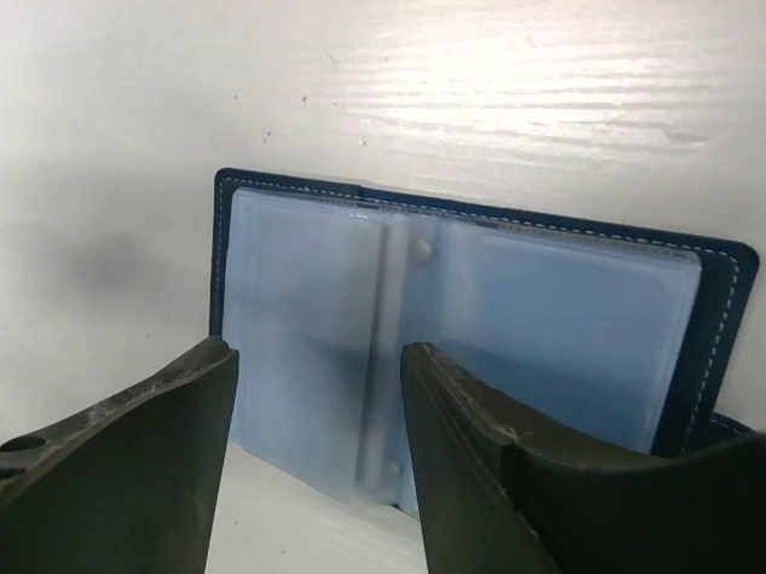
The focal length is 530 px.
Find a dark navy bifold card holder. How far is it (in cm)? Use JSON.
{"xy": [581, 309], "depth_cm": 13.6}
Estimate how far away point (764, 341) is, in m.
0.12
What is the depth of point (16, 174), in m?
0.25
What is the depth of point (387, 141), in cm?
16.1
